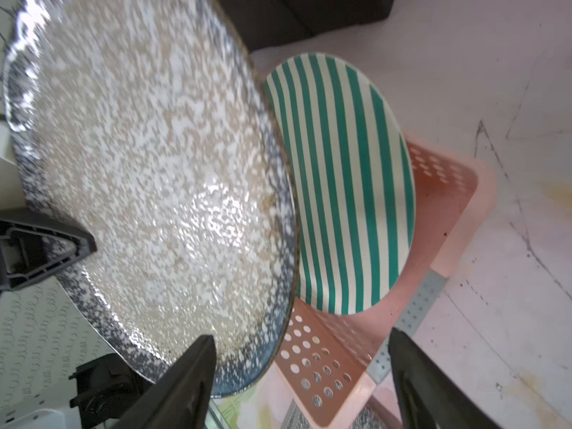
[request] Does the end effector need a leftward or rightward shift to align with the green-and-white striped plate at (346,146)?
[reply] right
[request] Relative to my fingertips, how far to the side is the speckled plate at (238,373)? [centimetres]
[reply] 3.9 centimetres to the left
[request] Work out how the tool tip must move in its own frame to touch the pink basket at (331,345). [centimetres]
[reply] 3.5 centimetres to the right, 15.5 centimetres down, 11.3 centimetres forward
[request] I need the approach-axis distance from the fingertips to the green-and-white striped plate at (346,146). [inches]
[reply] about 5.9 inches
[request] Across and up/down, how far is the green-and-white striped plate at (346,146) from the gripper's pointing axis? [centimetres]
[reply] 4.0 centimetres to the right, 4.0 centimetres up
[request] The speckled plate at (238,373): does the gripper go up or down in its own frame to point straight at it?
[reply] down
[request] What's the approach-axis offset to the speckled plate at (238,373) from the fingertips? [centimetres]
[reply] about 3.0 centimetres
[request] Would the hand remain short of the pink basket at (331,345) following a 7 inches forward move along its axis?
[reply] no
